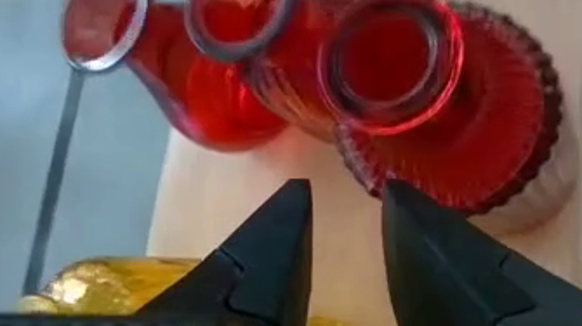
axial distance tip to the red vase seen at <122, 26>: 4 inches
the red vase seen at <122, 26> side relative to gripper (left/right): Left
